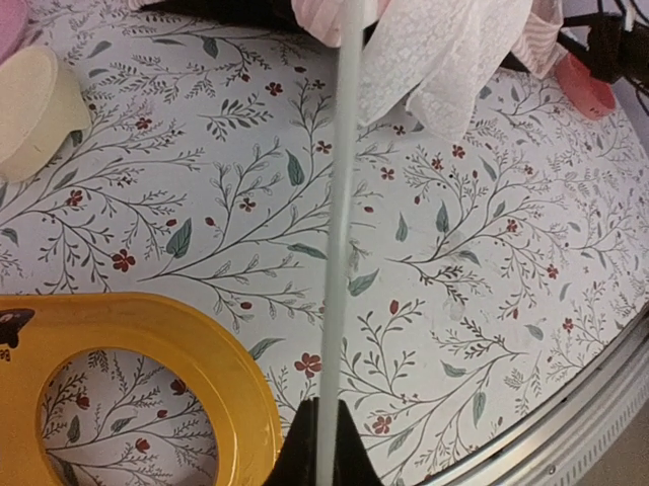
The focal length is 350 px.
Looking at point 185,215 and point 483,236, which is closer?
point 185,215

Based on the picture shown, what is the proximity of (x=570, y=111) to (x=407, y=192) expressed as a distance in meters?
0.369

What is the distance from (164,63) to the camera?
294 mm

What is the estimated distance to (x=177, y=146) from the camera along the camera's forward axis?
0.892 ft

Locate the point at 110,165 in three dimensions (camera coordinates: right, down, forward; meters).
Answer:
(-0.181, -0.062, 0.254)

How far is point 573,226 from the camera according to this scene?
347mm

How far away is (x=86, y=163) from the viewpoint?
25.0 cm

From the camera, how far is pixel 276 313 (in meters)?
0.250

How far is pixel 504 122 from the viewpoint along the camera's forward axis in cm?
36.7

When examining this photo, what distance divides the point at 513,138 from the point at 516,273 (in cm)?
17.1

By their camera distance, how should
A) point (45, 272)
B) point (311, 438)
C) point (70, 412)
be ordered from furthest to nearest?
point (45, 272), point (70, 412), point (311, 438)

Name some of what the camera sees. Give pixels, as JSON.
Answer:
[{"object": "white pole", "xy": [340, 233]}]

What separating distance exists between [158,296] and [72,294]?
0.075m

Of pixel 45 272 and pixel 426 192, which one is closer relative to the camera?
pixel 45 272

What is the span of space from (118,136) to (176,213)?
98mm

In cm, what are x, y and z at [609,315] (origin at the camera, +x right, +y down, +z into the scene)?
(36.4, 9.7, 32.4)

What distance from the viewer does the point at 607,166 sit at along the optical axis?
408 millimetres

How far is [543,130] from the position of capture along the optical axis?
1.262 feet
